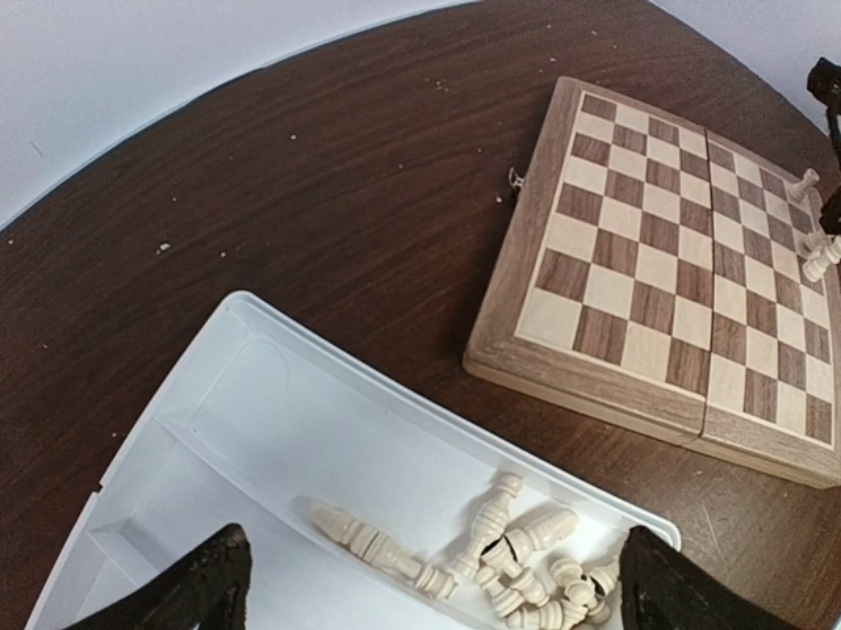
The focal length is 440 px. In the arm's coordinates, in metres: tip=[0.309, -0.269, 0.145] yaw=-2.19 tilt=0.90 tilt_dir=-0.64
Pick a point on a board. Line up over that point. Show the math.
Board: at (652, 307)
Where the gripper would land: (430, 546)
Error right in the image ≈ 0.133 m
Error up in the image ≈ 0.128 m
Image right, in the arm's axes = (cos(yaw), sin(yaw)) = (cos(-2.19), sin(-2.19)) = (-0.580, -0.814)
Image up, in the arm's axes = (-sin(yaw), cos(yaw)) = (0.814, -0.580)
Move = error right × image right + error up × image up = 0.133 × (-0.580, -0.814) + 0.128 × (0.814, -0.580) = (0.027, -0.183) m
Goal = tip + move = (0.309, -0.269) + (0.027, -0.183) = (0.336, -0.452) m
Length of the move = √(0.027² + (-0.183)²) = 0.185 m
Lined up already (within 0.02 m)? 0.185 ≥ 0.02, so no
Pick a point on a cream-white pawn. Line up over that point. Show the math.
Cream-white pawn: at (372, 545)
Where the gripper would land: (430, 546)
Error right in the image ≈ -0.029 m
Error up in the image ≈ 0.000 m
Image right, in the arm's axes = (cos(yaw), sin(yaw)) = (cos(-2.19), sin(-2.19)) = (-0.580, -0.814)
Image up, in the arm's axes = (-sin(yaw), cos(yaw)) = (0.814, -0.580)
Move = error right × image right + error up × image up = -0.029 × (-0.580, -0.814) + 0.000 × (0.814, -0.580) = (0.017, 0.024) m
Goal = tip + move = (0.309, -0.269) + (0.017, 0.024) = (0.326, -0.245) m
Length of the move = √(0.017² + 0.024²) = 0.029 m
Lined up already (within 0.02 m)? 0.029 ≥ 0.02, so no
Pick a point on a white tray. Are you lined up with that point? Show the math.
White tray: at (267, 419)
Where the gripper would land: (430, 546)
Error right in the image ≈ -0.093 m
Error up in the image ≈ 0.065 m
Image right, in the arm's axes = (cos(yaw), sin(yaw)) = (cos(-2.19), sin(-2.19)) = (-0.580, -0.814)
Image up, in the arm's axes = (-sin(yaw), cos(yaw)) = (0.814, -0.580)
Move = error right × image right + error up × image up = -0.093 × (-0.580, -0.814) + 0.065 × (0.814, -0.580) = (0.107, 0.038) m
Goal = tip + move = (0.309, -0.269) + (0.107, 0.038) = (0.416, -0.231) m
Length of the move = √(0.107² + 0.038²) = 0.114 m
Lined up (within 0.02 m)? 0.114 ≥ 0.02, so no
